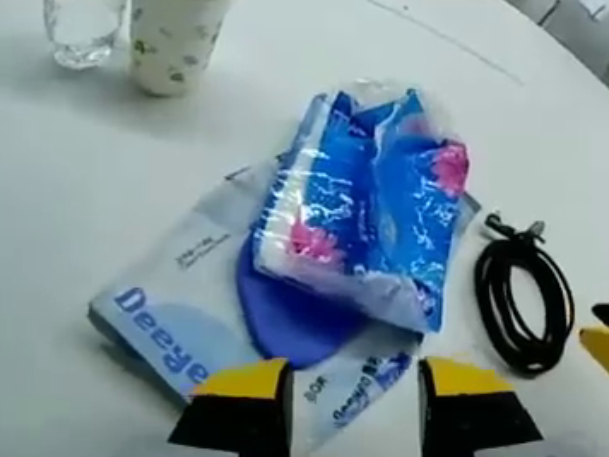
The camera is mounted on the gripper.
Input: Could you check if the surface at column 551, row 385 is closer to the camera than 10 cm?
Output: No
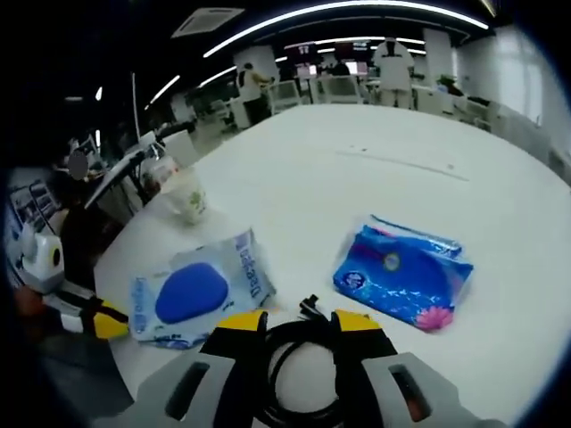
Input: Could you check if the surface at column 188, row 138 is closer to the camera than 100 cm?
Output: No
